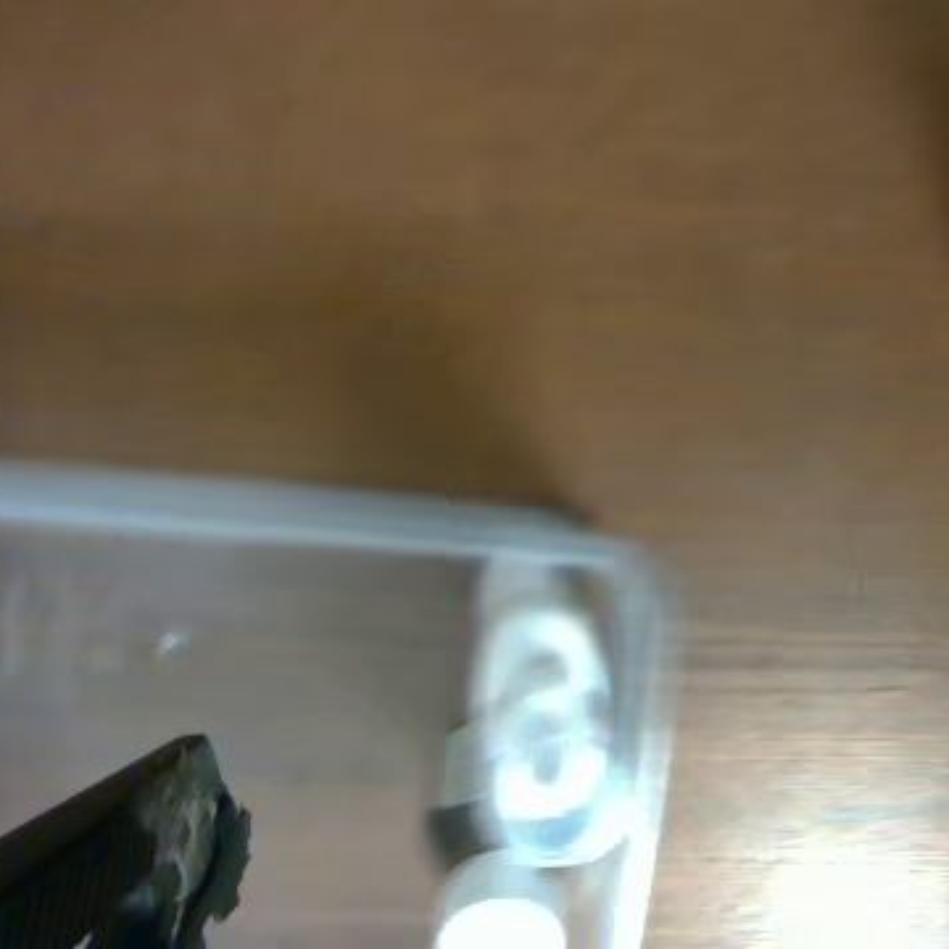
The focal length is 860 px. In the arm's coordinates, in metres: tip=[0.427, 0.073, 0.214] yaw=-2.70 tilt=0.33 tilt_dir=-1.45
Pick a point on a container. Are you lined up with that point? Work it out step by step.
Container: pixel (43, 615)
Going straight down, the gripper lands at: (543, 499)
Gap right in the image: about -0.178 m
Gap up in the image: about -0.040 m
Image right, in the arm's axes = (cos(yaw), sin(yaw)) = (cos(-2.70), sin(-2.70)) = (-0.904, -0.427)
Image up, in the arm's axes = (-sin(yaw), cos(yaw)) = (0.427, -0.904)
Move = gap right * image right + gap up * image up = -0.178 * (-0.904, -0.427) + (-0.040) * (0.427, -0.904) = (0.144, 0.112) m
New position = tip + move = (0.427, 0.073) + (0.144, 0.112) = (0.571, 0.185) m
Distance to move = sqrt(0.144^2 + 0.112^2) = 0.182 m
Lined up (within 0.02 m)? 0.182 >= 0.02, so no
